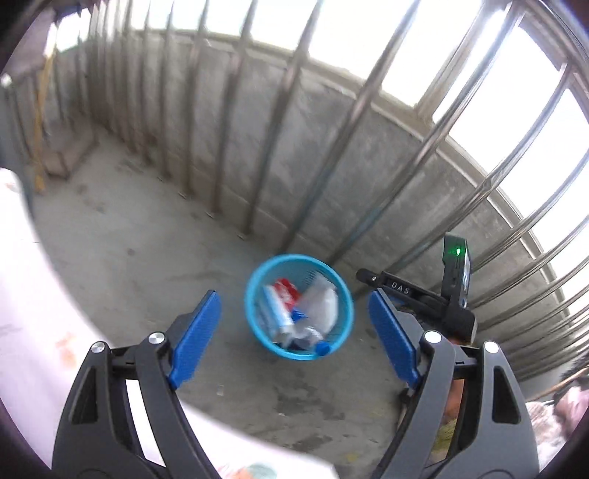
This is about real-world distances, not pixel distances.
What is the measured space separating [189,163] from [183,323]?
0.826m

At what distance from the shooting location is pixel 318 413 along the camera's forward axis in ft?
1.691

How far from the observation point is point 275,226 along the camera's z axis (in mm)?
860

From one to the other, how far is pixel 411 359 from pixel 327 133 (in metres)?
0.580

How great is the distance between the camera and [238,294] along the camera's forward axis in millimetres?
675

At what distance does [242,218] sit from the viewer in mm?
836

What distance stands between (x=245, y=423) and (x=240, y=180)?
78.1cm

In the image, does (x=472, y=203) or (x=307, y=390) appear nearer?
(x=472, y=203)

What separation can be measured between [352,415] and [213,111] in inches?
41.97

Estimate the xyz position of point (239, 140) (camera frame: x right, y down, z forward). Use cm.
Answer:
(-17.7, -29.4, 65.1)

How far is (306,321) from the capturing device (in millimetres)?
523

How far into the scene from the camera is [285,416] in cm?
48.9

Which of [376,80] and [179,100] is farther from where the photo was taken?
[179,100]

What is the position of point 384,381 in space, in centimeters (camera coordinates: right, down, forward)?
(31.5, 52.0, 62.8)

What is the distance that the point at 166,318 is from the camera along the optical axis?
0.554m

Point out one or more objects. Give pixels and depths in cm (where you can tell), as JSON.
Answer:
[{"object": "white-and-blue box", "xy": [274, 308], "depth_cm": 53.1}, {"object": "blue mesh basket", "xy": [254, 324]}, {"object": "red wrapper", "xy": [287, 287], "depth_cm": 58.5}]

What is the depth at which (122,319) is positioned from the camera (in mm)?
495

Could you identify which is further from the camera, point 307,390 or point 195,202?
point 195,202
